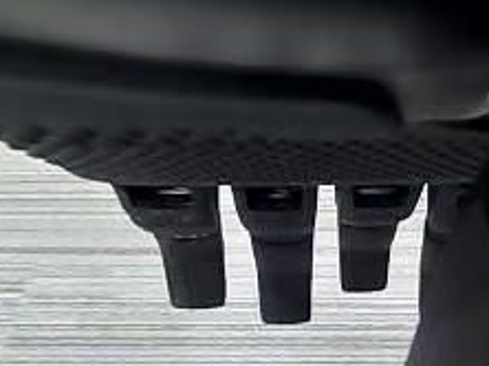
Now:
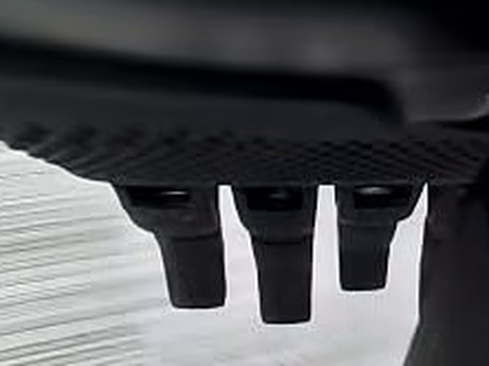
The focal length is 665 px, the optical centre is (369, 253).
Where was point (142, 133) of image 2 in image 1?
on the gripper
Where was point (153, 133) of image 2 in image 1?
on the gripper
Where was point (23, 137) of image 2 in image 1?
on the gripper
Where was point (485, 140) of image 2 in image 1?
on the gripper
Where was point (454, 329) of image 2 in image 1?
on the gripper
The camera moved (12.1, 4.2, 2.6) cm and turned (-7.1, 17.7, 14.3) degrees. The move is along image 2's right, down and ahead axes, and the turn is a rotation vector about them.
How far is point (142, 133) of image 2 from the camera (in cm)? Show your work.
Match in image 1: it moves with the camera, so can't triangulate
Depth ≈ 7.7 cm
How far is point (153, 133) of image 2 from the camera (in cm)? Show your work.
Match in image 1: it moves with the camera, so can't triangulate
Depth ≈ 7.7 cm
